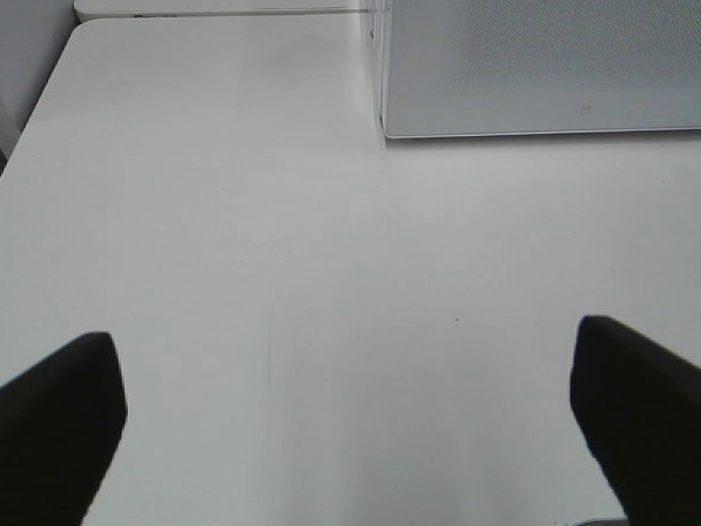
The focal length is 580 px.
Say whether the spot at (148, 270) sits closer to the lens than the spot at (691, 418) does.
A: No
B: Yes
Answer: A
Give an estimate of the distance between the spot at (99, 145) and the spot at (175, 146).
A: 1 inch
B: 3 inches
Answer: B
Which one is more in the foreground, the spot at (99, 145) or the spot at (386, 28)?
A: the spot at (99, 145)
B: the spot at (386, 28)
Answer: B
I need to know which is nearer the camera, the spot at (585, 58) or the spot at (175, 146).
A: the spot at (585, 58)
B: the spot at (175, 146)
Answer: A
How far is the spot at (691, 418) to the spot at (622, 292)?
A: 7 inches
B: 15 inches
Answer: B
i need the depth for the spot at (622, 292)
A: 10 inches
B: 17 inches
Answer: B
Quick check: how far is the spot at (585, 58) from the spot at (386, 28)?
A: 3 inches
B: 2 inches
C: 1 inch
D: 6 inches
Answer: D
